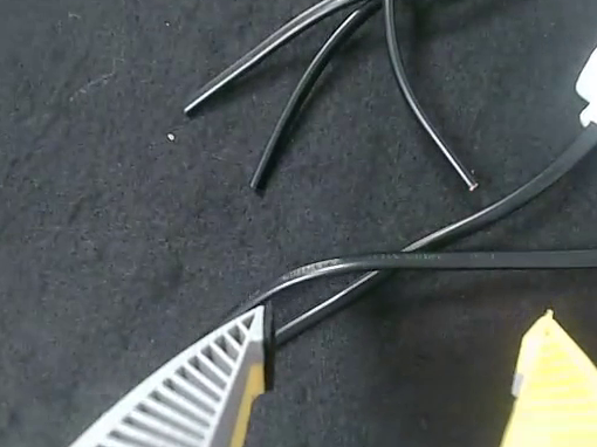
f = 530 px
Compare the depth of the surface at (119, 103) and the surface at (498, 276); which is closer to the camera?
the surface at (498, 276)
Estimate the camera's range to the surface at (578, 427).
approx. 8.8cm
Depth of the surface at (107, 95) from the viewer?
approx. 18.6cm
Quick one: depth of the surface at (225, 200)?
approx. 16.9cm
